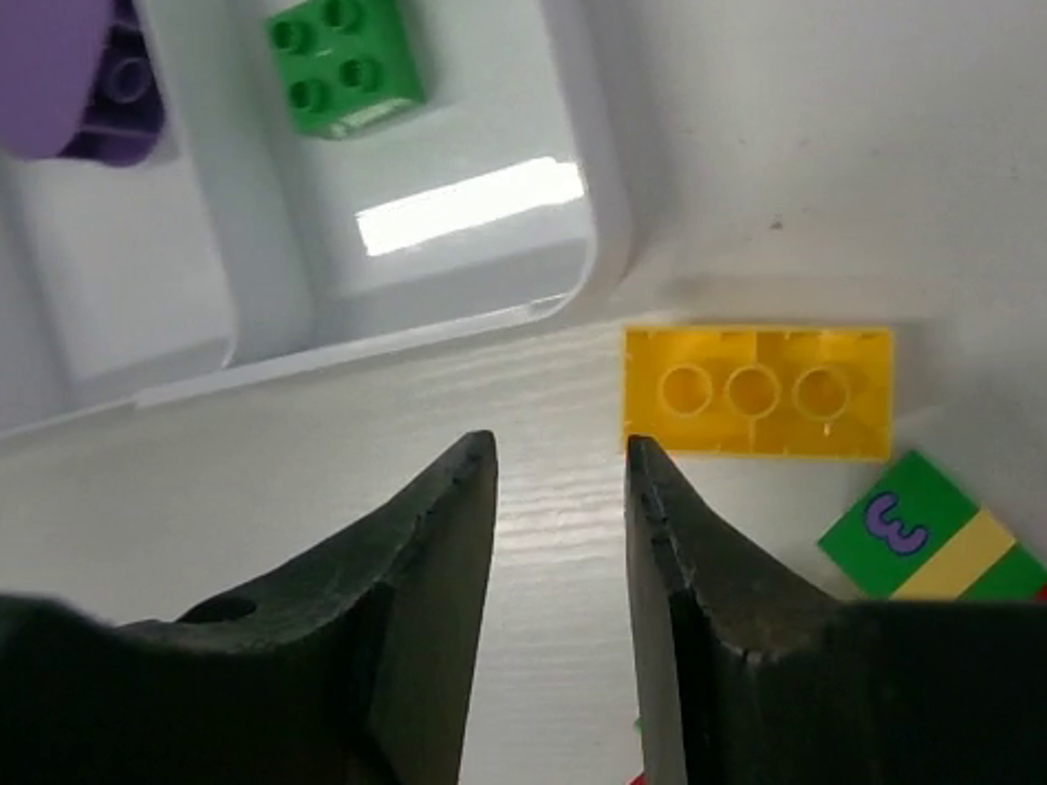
**Viewed from the camera, which direction does the green brick near [342, 54] move if it trades places with the yellow lego near [735, 391]: right or left?**
Right.

**Which way would a fan aimed from the green brick near [342, 54] at the yellow lego near [735, 391] push the air, right or left as seen by the camera?**
Right.

